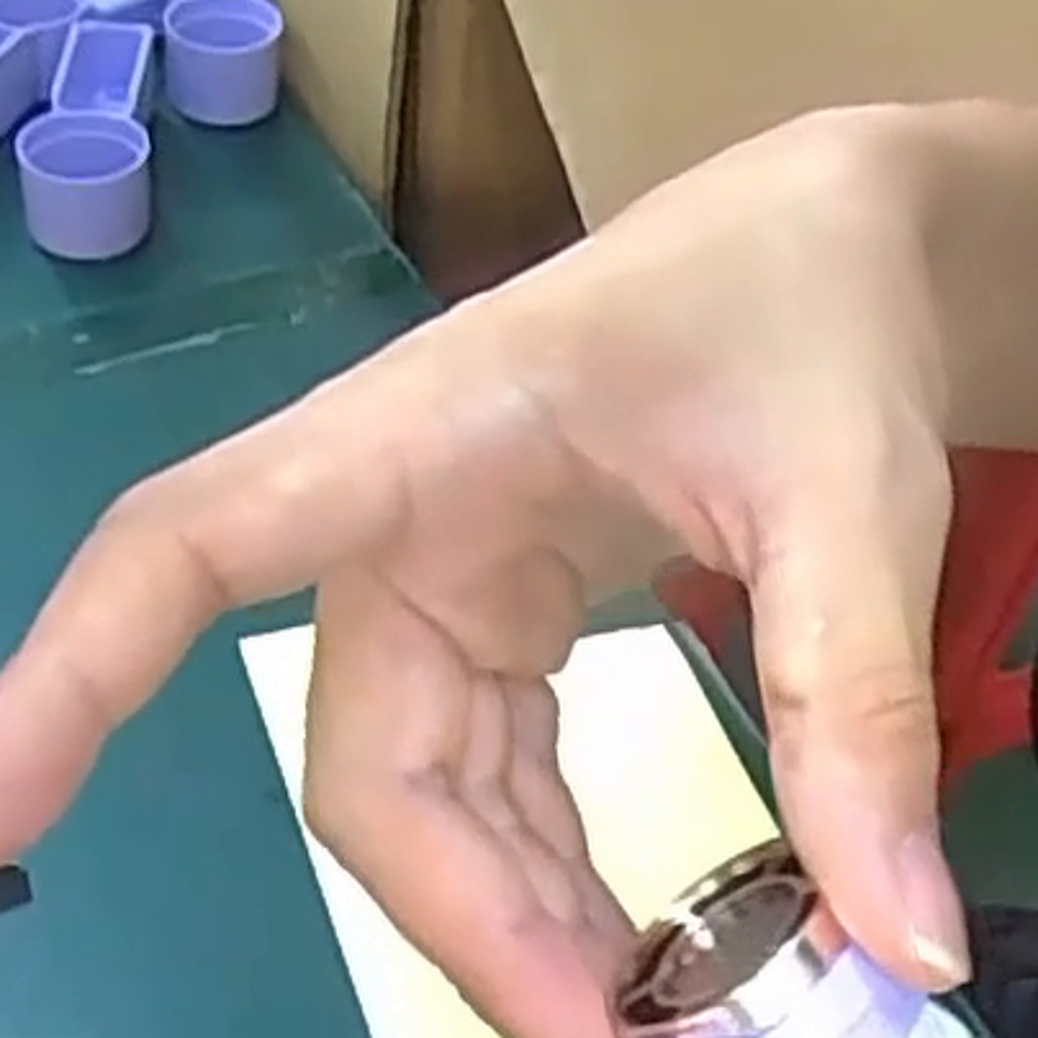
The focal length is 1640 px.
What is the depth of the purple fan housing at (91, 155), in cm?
52.9
